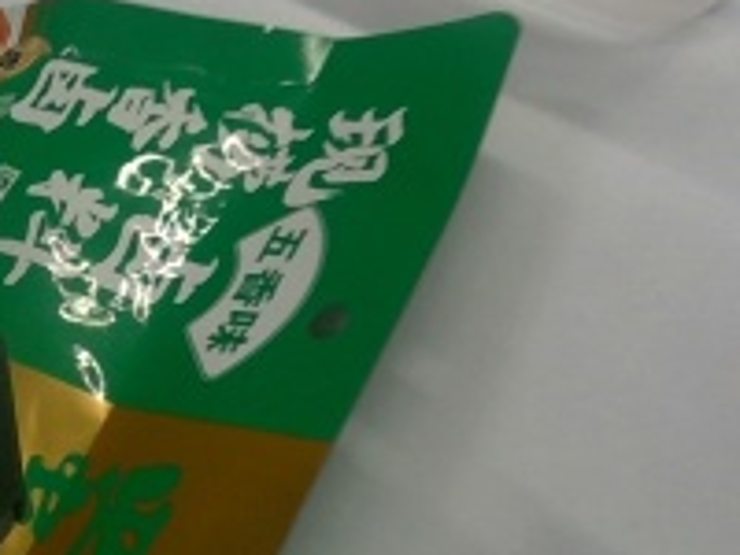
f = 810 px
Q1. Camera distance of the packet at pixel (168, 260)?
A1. 6.5 inches

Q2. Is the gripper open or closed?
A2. Can't tell from this view

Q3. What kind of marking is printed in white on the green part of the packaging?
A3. Large white Chinese characters in a bold, brush-like style are printed on it.

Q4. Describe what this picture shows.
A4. A shiny green and golden-brown package with Chinese writing lies at an angle on a plain whitish surface.

